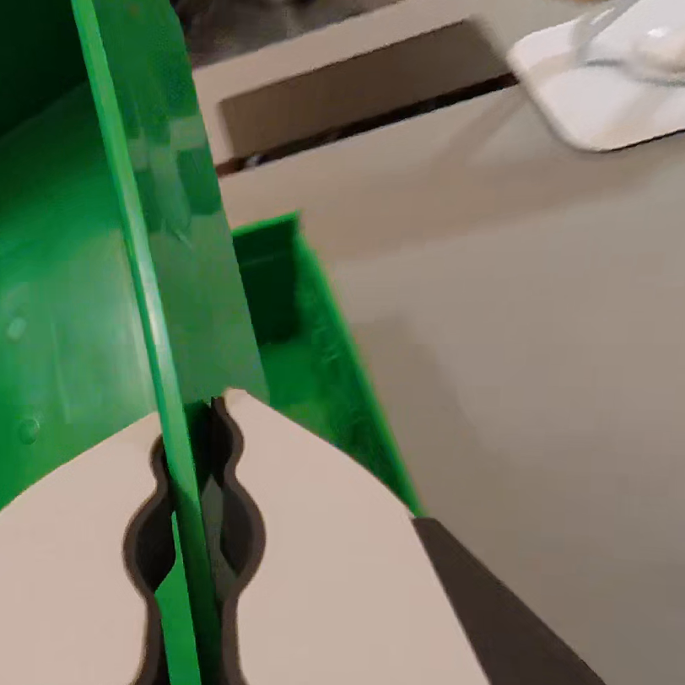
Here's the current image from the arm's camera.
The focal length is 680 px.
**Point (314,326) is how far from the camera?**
46 centimeters

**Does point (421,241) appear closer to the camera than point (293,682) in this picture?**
no

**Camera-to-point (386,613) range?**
8 centimeters

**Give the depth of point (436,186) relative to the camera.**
61 centimeters

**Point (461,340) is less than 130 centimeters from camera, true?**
yes

